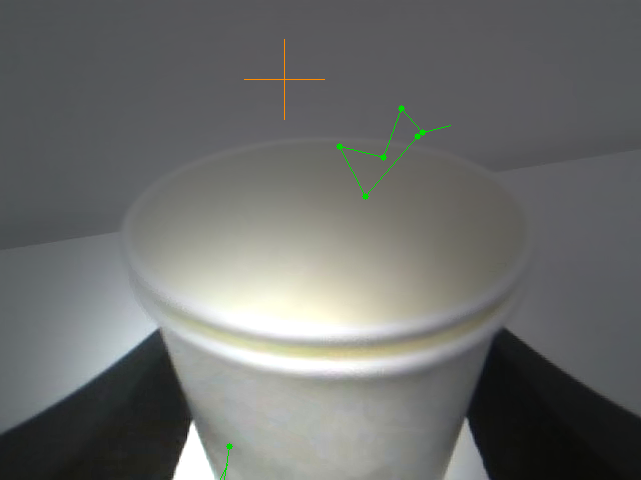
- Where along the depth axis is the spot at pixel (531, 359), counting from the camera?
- 9.5 cm
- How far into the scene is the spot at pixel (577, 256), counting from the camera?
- 23.7 cm
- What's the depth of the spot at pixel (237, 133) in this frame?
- 27.9 cm
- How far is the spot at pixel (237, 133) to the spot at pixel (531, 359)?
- 21.8 cm
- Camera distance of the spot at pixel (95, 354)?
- 18.3 cm
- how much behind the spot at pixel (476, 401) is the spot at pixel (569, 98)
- 22.7 cm
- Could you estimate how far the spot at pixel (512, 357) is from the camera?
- 9.5 cm
